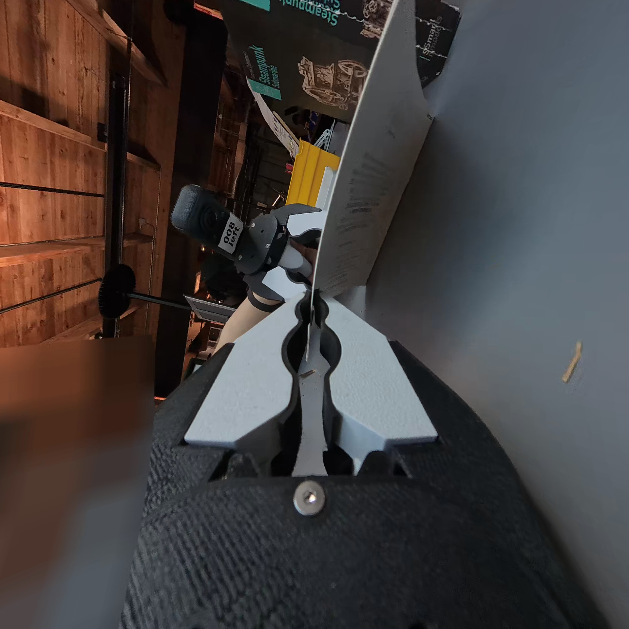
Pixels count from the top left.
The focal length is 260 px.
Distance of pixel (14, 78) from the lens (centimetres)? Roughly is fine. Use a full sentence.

Pixel (14, 78) appears at a camera distance of 236 cm.

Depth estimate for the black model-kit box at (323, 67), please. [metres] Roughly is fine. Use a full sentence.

From where the picture was taken, the black model-kit box at (323, 67) is about 0.24 m away.

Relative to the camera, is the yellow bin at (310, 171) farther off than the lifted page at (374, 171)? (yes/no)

Yes

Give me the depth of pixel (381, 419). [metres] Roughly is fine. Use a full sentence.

From the lens, pixel (381, 419) is about 0.07 m away.

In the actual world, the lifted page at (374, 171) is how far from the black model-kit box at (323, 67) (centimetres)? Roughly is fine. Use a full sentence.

The estimated distance from the black model-kit box at (323, 67) to the lifted page at (374, 171) is 17 cm.

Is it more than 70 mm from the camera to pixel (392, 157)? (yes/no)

Yes

